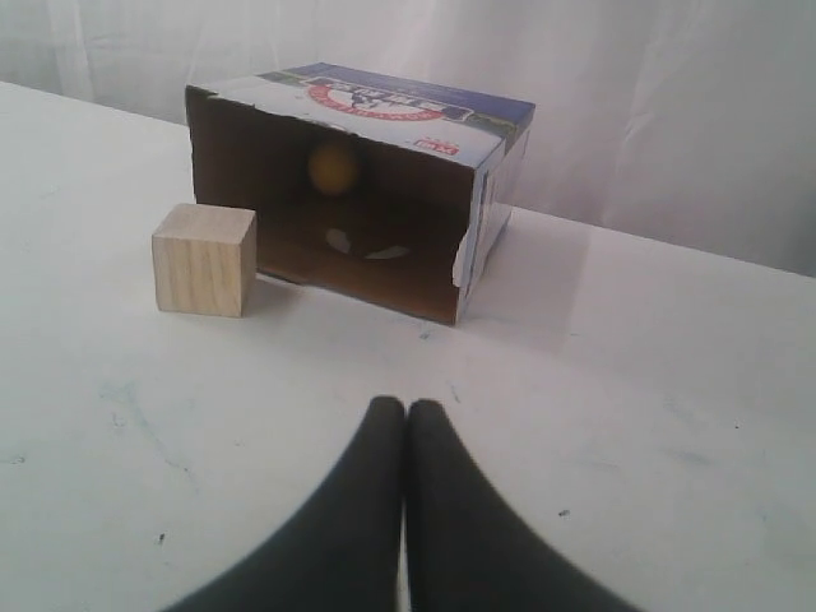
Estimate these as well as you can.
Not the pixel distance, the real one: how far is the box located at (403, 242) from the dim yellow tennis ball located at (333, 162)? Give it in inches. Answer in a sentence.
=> In the real scene, the box located at (403, 242) and the dim yellow tennis ball located at (333, 162) are separated by 4.6 in, point to point.
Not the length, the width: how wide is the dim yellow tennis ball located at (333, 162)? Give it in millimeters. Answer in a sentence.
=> The breadth of the dim yellow tennis ball located at (333, 162) is about 51 mm.
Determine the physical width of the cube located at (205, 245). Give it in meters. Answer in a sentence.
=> The estimated width of the cube located at (205, 245) is 0.071 m.
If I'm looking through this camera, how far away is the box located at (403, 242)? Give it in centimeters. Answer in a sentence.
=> In camera coordinates, the box located at (403, 242) has a depth of 59.5 cm.
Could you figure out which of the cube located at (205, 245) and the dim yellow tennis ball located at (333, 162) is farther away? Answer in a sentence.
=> Ranking the cube located at (205, 245) and the dim yellow tennis ball located at (333, 162) by depth, the farther comes out as the dim yellow tennis ball.
